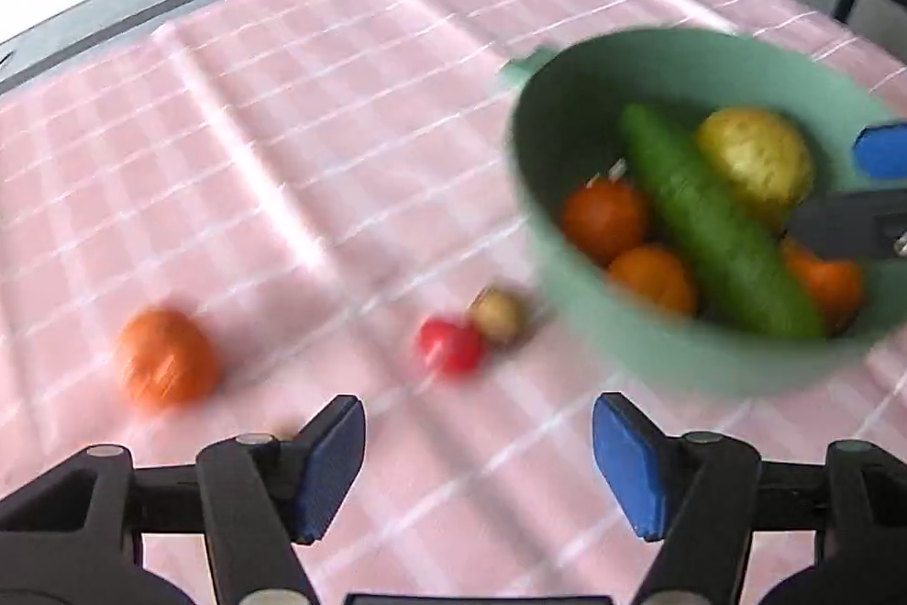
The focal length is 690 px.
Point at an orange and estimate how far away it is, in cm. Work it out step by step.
Pixel: (649, 273)
Opposite edges: (619, 256), (697, 295)
Size in pixels = √((697 - 619)² + (295 - 256)²) = 87 px
Real size ≈ 3.7 cm
Depth = focal length × real size / size in pixels = 690 × 3.7 / 87 = 29.3 cm
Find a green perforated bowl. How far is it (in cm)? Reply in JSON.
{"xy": [691, 73], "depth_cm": 33.6}
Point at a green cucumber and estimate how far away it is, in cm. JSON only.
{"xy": [731, 252], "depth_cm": 26.4}
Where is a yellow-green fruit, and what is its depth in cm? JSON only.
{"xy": [757, 148], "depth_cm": 29.7}
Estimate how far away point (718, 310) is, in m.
0.27
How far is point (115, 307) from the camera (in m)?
0.31
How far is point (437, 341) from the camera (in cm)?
27.5
